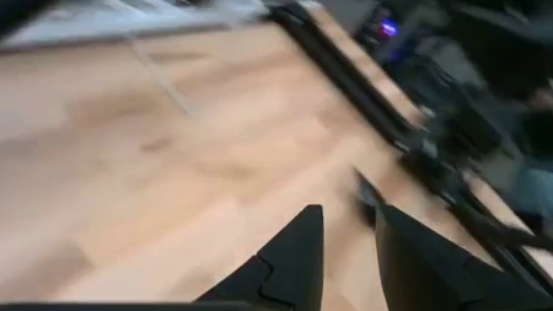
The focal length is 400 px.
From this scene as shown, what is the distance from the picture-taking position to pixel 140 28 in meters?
0.29

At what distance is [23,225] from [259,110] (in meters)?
0.30

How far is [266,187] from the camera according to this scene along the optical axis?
0.46m

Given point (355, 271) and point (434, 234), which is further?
point (355, 271)

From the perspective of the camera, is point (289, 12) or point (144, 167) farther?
point (289, 12)

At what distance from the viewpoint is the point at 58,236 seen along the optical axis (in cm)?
32.6

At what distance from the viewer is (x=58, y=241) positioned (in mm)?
324

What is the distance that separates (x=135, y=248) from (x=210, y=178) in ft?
0.37

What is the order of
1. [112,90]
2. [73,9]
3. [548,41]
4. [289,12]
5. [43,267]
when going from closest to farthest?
[548,41] < [73,9] < [43,267] < [112,90] < [289,12]

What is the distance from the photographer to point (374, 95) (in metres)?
0.71

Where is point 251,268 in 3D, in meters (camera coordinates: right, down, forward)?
(-0.004, 0.020, 0.070)

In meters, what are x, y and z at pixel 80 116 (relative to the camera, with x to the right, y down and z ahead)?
(-0.187, -0.038, 0.402)

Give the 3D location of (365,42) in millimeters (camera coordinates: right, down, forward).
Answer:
(589, -744, 2575)

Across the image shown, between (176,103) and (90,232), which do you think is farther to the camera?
(176,103)

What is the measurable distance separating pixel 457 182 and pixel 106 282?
53.3cm

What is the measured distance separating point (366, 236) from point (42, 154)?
35.9 centimetres

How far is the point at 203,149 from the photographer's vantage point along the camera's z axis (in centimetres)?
45.3

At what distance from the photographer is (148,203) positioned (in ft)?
1.25

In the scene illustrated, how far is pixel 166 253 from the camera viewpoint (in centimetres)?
35.8

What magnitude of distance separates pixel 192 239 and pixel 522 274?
0.53m

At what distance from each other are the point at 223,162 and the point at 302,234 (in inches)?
14.78

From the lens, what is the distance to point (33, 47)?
424 millimetres

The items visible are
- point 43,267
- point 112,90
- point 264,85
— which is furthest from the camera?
point 264,85
